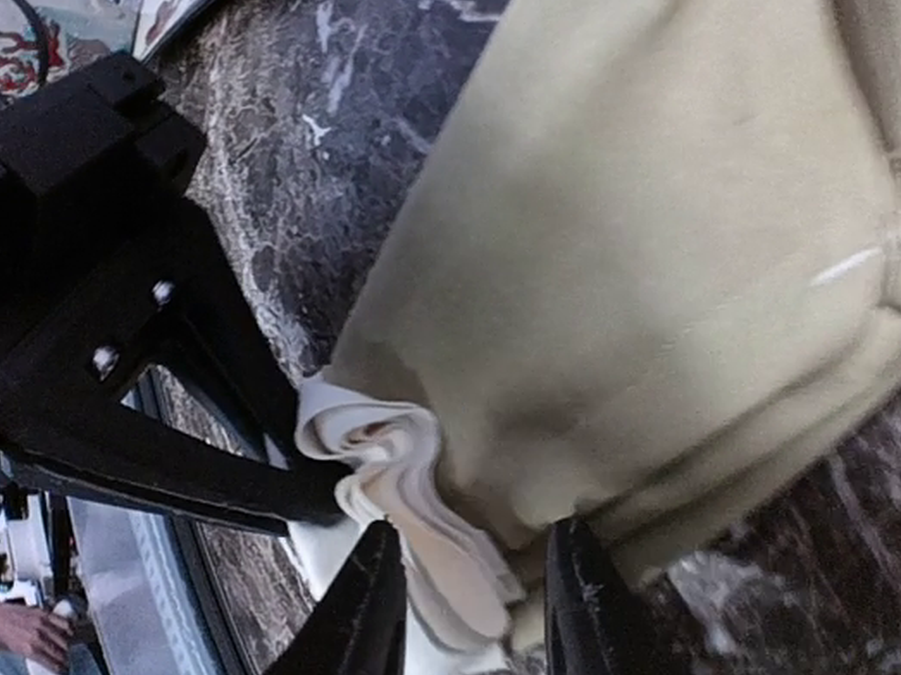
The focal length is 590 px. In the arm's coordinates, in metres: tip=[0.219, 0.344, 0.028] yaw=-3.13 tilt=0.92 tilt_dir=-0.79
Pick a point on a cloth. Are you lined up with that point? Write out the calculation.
Cloth: at (733, 167)
Where the gripper would land if it went straight down: (516, 559)
Gap right in the image: about 0.045 m
Gap up in the image: about 0.064 m
Image right, in the arm's axes = (cos(yaw), sin(yaw)) = (cos(-3.13), sin(-3.13)) = (-1.000, -0.012)
Image up, in the arm's axes = (-sin(yaw), cos(yaw)) = (0.012, -1.000)
Move = gap right * image right + gap up * image up = 0.045 * (-1.000, -0.012) + 0.064 * (0.012, -1.000) = (-0.044, -0.065) m
New position = tip + move = (0.219, 0.344) + (-0.044, -0.065) = (0.175, 0.279) m
Distance to move = sqrt((-0.044)^2 + (-0.065)^2) = 0.078 m
Lined up (within 0.02 m)? 0.078 >= 0.02, so no
